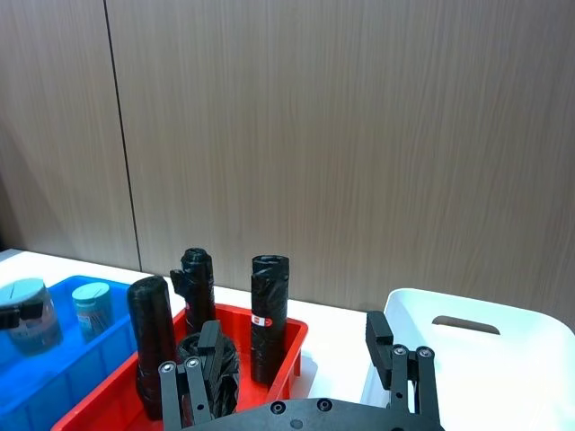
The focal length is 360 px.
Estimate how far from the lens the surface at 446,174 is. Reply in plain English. Close to 0.512 m.
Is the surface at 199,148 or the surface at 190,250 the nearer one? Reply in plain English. The surface at 190,250, I think.
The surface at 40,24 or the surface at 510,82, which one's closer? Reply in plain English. The closer one is the surface at 510,82.
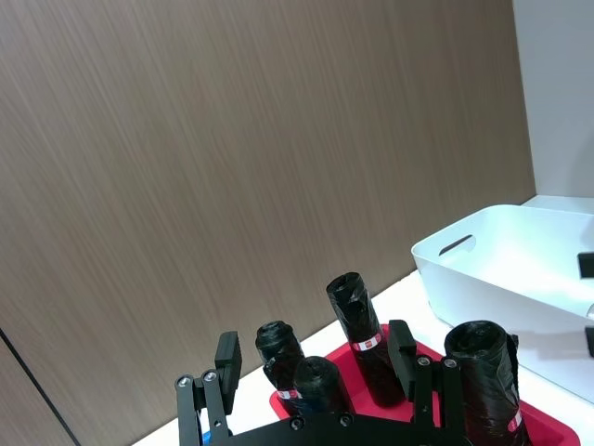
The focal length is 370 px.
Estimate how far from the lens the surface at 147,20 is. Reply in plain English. Close to 0.459 m.
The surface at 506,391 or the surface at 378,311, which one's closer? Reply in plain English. The closer one is the surface at 506,391.
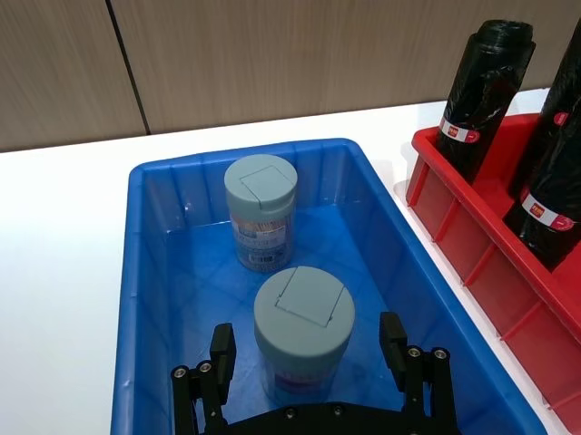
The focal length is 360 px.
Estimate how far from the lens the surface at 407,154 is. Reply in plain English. Close to 0.406 m.
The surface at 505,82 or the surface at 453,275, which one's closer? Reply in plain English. The closer one is the surface at 505,82.
